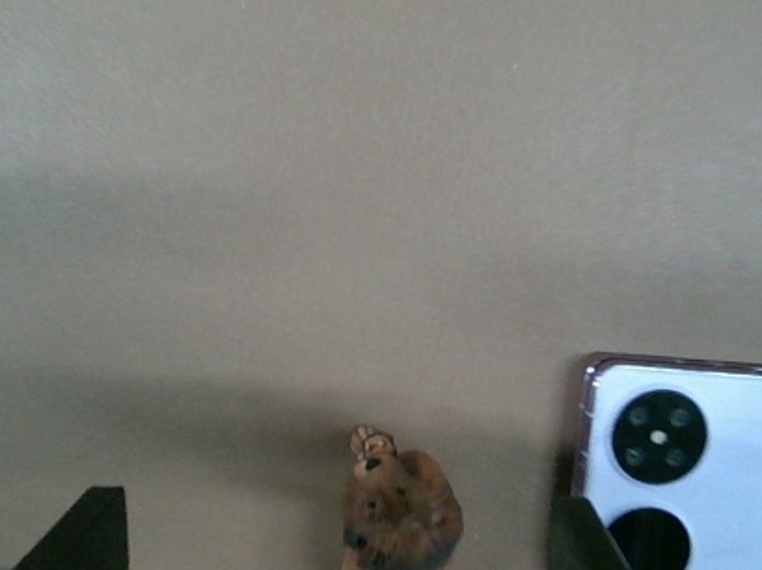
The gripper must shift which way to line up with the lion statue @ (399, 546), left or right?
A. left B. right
B. right
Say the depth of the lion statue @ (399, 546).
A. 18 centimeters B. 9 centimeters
A. 18 centimeters
